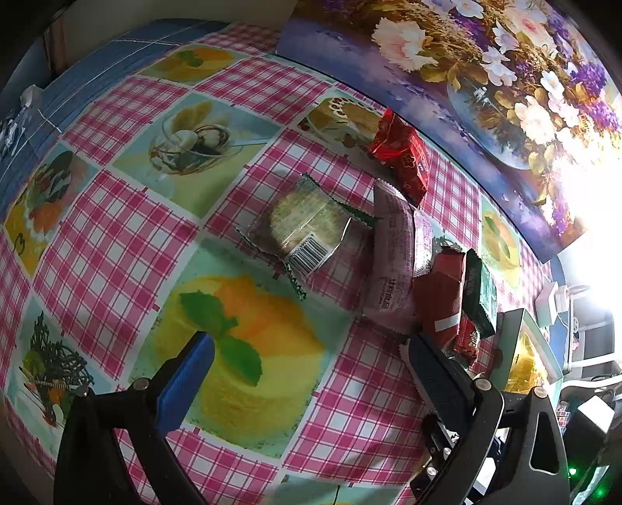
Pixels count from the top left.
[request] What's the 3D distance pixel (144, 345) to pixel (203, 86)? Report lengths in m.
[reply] about 0.256m
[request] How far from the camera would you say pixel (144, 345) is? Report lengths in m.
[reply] about 0.118m
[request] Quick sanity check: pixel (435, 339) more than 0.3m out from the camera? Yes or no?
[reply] no
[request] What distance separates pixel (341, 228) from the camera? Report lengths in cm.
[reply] about 15.5cm
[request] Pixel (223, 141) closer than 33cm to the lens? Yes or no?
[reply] yes
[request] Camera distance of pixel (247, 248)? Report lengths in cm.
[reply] about 15.5cm
